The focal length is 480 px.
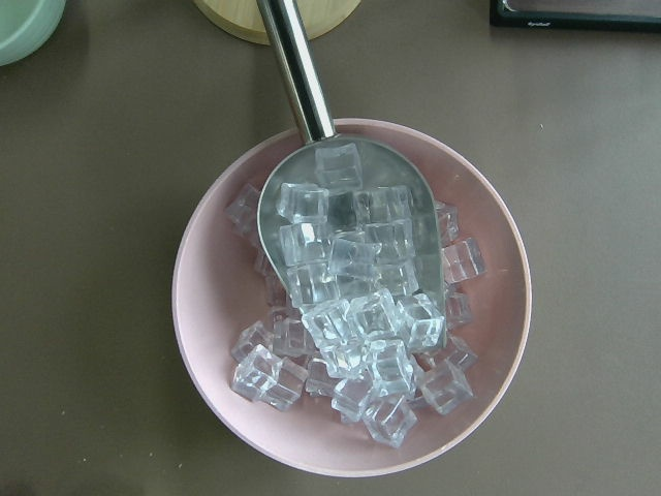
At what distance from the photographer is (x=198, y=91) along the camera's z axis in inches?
14.28

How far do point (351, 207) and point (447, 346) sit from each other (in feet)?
0.362

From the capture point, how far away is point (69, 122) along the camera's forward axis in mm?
363

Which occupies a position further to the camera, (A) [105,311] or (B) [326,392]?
(A) [105,311]

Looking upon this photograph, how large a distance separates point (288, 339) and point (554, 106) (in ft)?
0.865

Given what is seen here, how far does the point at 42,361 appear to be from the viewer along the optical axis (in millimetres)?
365

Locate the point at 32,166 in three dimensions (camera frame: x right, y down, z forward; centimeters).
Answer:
(-22.8, -6.1, 36.4)

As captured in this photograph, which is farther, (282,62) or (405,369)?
(405,369)

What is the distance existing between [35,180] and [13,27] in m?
0.116

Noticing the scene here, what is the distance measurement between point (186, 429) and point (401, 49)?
334mm

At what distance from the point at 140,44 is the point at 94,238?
0.152 m

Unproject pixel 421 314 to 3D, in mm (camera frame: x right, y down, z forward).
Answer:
(53, 39, 275)

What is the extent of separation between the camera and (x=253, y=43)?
0.362 m

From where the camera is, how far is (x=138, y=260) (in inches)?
14.34

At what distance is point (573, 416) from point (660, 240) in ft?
0.494

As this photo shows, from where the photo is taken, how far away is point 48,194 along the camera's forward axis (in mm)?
364

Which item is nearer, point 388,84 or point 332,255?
point 332,255

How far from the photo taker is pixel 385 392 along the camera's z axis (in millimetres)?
278

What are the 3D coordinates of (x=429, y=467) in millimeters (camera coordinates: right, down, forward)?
(75, 170, 365)

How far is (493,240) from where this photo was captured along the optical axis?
28.8cm

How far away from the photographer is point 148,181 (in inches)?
14.31

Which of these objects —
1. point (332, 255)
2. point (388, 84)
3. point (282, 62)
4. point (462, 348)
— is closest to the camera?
point (282, 62)

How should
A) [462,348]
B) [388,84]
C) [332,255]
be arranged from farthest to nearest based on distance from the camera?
[388,84]
[462,348]
[332,255]
